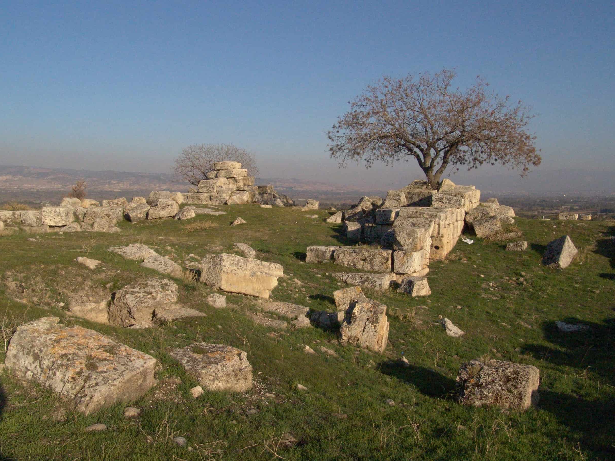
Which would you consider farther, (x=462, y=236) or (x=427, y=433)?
(x=462, y=236)

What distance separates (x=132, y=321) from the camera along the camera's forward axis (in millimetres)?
7682

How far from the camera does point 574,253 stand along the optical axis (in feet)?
55.5

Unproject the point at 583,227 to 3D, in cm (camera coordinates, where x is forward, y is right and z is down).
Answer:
(2039, 1360, -17)

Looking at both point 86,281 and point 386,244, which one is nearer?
point 86,281

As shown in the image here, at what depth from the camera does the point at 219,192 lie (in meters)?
29.4

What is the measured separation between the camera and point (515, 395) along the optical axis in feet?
18.5

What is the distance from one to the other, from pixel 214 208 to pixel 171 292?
59.9 feet

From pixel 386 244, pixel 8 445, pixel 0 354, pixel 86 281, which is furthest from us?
pixel 386 244

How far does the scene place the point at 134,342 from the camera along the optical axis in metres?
5.95

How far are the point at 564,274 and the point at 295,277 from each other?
413 inches

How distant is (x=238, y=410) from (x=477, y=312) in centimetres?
908

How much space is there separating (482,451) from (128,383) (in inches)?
156

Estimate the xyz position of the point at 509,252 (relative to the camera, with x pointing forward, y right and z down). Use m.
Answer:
(17.94, 8.76, 0.96)

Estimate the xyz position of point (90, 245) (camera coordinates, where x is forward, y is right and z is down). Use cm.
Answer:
(1175, -622, 43)

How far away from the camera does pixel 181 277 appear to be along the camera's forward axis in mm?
10113

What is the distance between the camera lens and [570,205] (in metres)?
75.4

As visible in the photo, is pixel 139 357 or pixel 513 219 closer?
pixel 139 357

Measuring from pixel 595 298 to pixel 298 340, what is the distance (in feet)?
36.5

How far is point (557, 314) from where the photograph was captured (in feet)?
39.8

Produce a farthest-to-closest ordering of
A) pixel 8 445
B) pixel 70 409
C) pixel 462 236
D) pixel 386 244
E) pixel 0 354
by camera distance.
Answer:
pixel 462 236 → pixel 386 244 → pixel 0 354 → pixel 70 409 → pixel 8 445

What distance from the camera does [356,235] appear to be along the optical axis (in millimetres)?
20280

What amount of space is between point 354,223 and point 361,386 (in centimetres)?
1519
